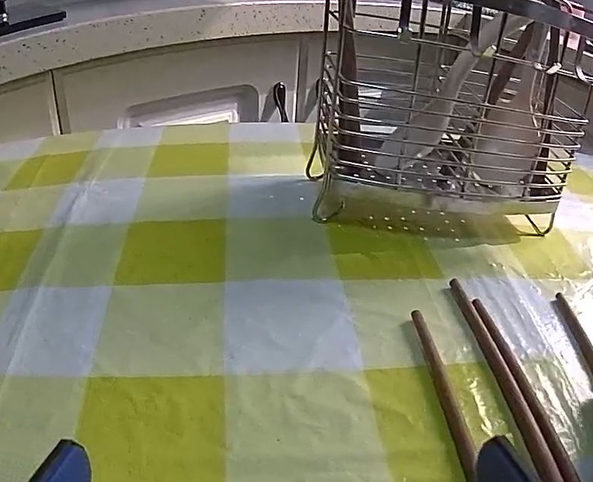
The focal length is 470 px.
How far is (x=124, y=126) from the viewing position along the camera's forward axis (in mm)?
487

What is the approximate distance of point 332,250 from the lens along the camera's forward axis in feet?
0.839

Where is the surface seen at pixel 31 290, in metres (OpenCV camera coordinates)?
(-0.136, 0.022, 0.215)

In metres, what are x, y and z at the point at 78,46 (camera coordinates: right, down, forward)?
(-0.201, -0.190, 0.385)

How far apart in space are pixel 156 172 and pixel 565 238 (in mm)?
290

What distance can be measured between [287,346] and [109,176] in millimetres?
200

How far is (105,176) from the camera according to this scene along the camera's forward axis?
318 millimetres

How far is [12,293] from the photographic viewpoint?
212mm

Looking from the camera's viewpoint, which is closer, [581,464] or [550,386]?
[581,464]

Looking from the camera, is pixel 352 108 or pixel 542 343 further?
pixel 352 108

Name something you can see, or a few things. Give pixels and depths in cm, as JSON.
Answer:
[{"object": "chopsticks", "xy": [499, 361], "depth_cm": 18.9}, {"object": "rack", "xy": [446, 117], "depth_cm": 24.8}]

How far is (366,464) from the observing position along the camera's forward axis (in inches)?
5.91

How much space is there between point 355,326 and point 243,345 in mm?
51

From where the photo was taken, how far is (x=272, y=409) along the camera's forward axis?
0.168 metres

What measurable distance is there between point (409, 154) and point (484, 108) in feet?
0.171

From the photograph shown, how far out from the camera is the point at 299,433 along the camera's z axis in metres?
0.160

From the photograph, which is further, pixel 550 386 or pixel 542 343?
pixel 542 343

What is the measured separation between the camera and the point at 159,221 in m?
0.271
